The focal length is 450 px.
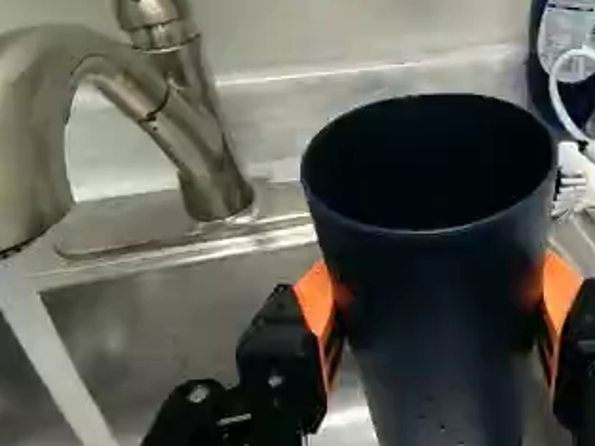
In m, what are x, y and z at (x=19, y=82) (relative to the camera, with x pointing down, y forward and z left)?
(-0.049, 0.182, 0.090)

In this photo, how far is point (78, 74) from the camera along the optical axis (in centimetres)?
21.6

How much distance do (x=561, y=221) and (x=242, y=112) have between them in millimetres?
315

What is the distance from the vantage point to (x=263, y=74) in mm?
450

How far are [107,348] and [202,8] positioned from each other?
0.30m

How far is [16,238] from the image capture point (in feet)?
0.54

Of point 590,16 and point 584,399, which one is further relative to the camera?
point 590,16

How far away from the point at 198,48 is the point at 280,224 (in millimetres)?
152

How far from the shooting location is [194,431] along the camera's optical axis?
0.13m

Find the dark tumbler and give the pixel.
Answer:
[434, 278]

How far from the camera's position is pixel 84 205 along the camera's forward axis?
0.49 metres

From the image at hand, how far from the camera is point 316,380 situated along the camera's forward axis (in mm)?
138

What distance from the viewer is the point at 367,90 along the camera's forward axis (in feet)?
1.47

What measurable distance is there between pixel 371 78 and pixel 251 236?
0.19m

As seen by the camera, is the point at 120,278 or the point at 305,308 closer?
the point at 305,308

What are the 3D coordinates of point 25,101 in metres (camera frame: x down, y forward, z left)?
(-0.041, 0.179, 0.086)

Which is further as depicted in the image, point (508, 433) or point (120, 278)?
point (120, 278)

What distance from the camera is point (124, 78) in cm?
26.8
